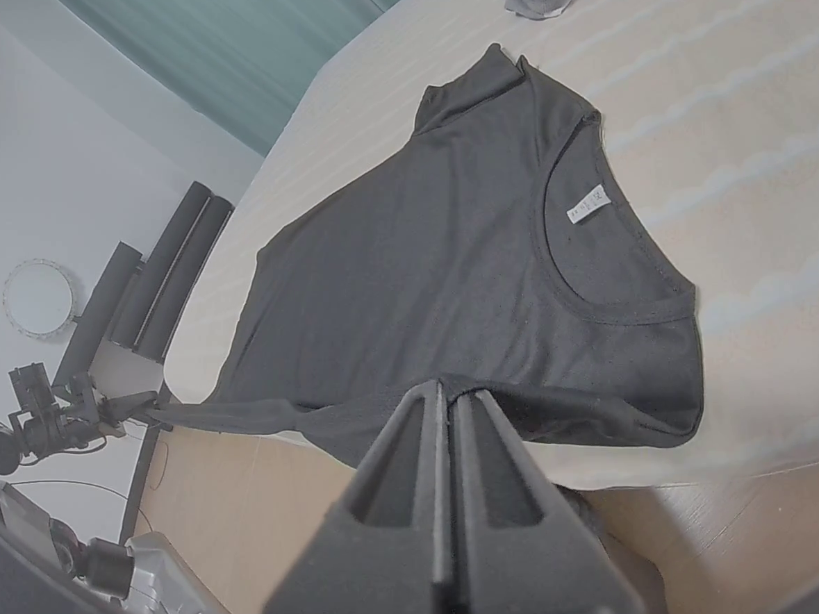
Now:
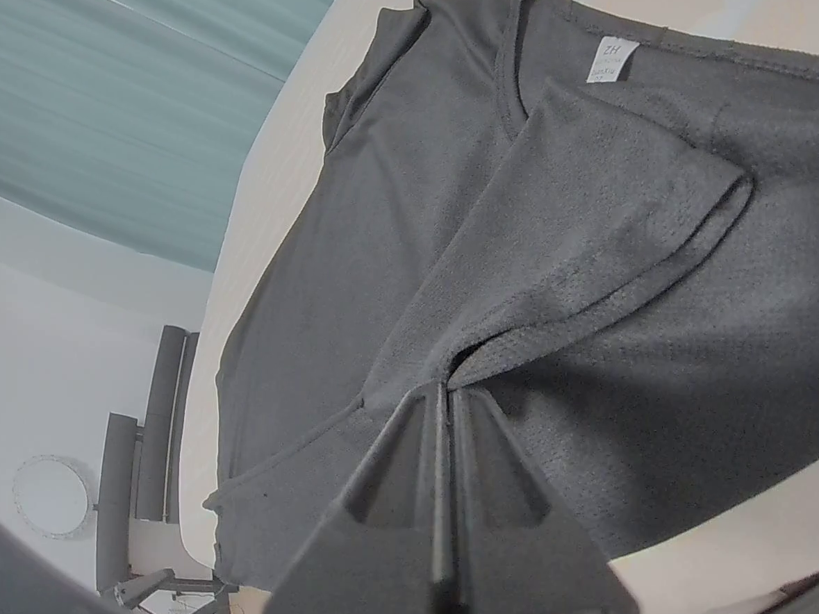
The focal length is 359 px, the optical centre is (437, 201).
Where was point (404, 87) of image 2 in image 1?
[486, 126]
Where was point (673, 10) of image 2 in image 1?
[638, 191]
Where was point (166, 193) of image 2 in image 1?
[238, 66]
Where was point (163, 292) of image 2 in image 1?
[203, 152]
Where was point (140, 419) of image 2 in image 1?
[144, 256]
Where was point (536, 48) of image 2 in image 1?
[568, 162]
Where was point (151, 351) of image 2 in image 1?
[174, 200]
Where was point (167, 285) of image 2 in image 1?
[209, 146]
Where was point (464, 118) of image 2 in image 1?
[512, 179]
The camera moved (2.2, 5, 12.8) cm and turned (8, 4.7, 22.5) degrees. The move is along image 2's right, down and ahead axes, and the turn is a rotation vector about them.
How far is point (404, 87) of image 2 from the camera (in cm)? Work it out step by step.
In image 1: (486, 126)
Lens distortion: small
With the camera's turn undone = (486, 126) rotated by (-8, -4.7, -22.5) degrees = (434, 169)
Shift in y = 169 - 87 = 82 px
Pixels from centre = 169 - 201 = -32 px
Depth = (focal length * move down - pixels from centre * move ahead) / shift = (359 * 5 - (-32) * 12.8) / 82 = (1795 - (-409.6)) / 82 = 2204.6 / 82 = 26.9 cm
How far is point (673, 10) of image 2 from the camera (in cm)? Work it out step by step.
In image 1: (638, 191)
Lens distortion: too large to triangulate
Depth by eye ≈ 11.3 cm
